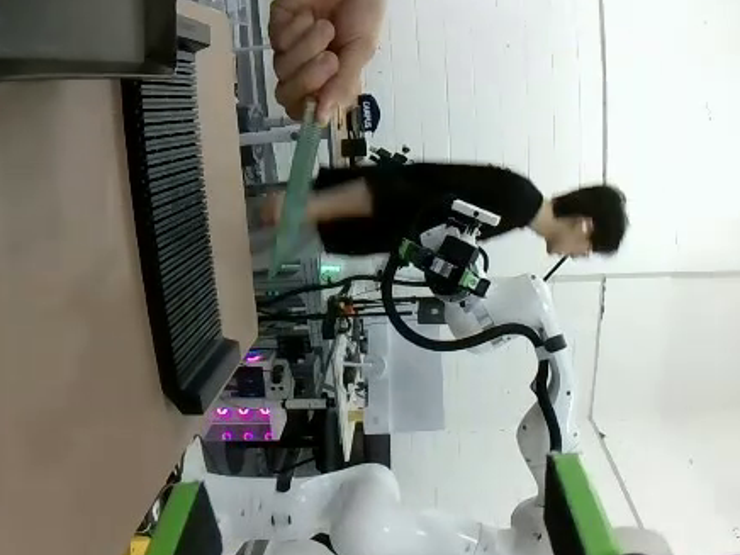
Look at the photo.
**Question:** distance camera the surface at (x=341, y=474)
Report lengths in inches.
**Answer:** About 41.4 in.

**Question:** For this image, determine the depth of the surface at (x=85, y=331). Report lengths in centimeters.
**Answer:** About 54.4 cm.

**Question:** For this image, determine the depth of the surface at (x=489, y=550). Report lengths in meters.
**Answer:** About 0.951 m.

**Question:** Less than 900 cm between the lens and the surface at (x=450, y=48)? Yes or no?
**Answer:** Yes.

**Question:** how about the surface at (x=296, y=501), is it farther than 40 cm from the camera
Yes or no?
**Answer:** Yes.

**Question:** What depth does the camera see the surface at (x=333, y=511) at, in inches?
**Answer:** About 39.2 in.

